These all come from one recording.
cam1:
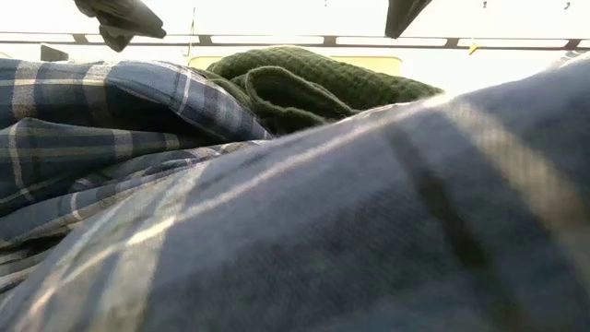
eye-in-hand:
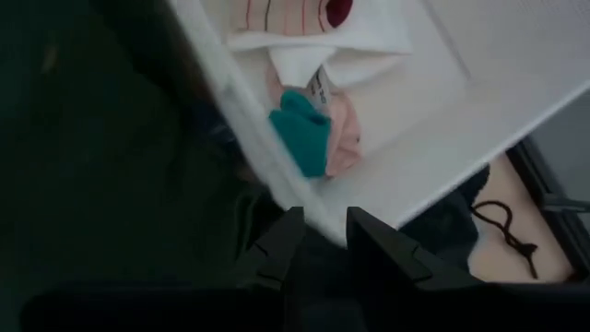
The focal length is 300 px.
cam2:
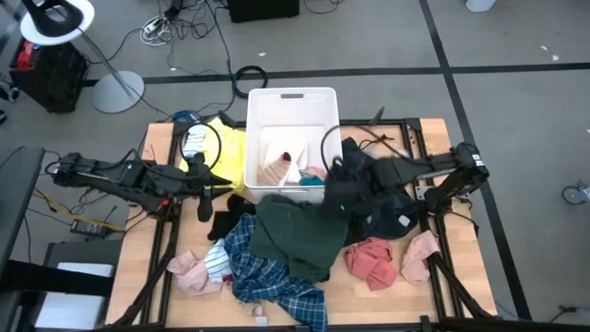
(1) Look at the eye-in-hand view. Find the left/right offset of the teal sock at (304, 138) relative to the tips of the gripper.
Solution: 0.1 inches left
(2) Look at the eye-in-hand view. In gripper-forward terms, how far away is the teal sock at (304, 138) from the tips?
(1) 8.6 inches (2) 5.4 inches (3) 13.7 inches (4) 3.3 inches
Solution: 1
